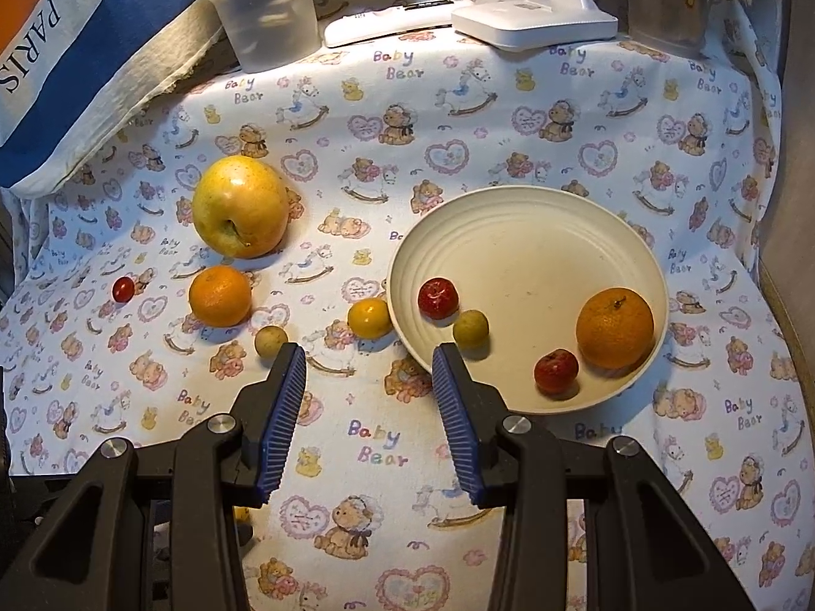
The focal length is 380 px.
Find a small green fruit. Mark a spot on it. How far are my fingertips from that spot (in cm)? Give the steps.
Where the fingertips would meet: at (372, 359), depth ≈ 12.9 cm
Small green fruit: at (471, 328), depth ≈ 21.3 cm
Forward = object depth - fingertip depth = 21.3 - 12.9 = 8.4 cm
Right of the fingertips ≈ 5.9 cm
Down from the fingertips ≈ 0.6 cm
Straight-line distance = √(forward² + right² + down²) = √(8.4² + 5.9² + 0.6²) = 10.3 cm
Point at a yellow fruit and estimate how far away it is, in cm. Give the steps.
Location: (368, 318)
Opposite edges: (363, 298), (374, 340)
Size in pixels = √((374 - 363)² + (340 - 298)²) = 43 px
Actual size ≈ 2.8 cm
Distance from the camera = focal length × actual size / size in pixels = 380 × 2.8 / 43 = 24.7 cm
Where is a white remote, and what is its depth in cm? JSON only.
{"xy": [394, 19], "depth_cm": 27.5}
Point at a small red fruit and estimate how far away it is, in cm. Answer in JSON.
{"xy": [123, 289], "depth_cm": 31.8}
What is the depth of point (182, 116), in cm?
30.8
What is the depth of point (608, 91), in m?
0.227
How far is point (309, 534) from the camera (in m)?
0.161
